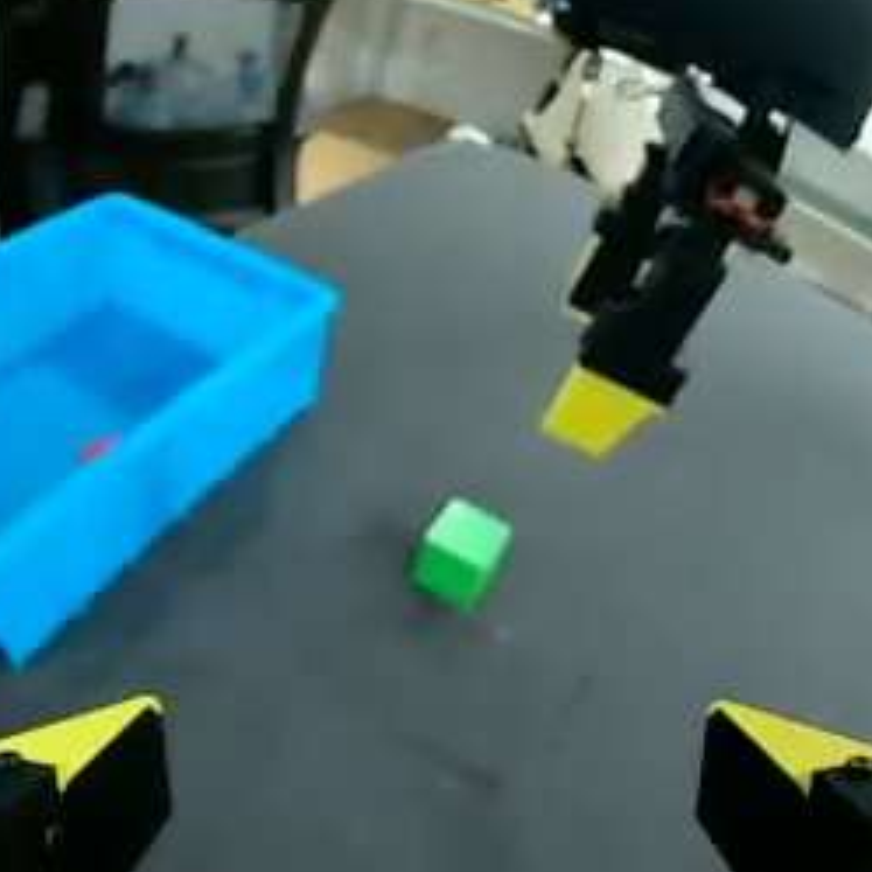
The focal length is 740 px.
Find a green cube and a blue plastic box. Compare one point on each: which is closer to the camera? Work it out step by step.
Green cube: at (460, 555), depth: about 31.2 cm
Blue plastic box: at (40, 404), depth: about 35.2 cm
Comparison: 31.2 < 35.2
Answer: green cube
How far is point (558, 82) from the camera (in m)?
1.950
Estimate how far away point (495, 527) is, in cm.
32.9
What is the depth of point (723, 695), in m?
0.318
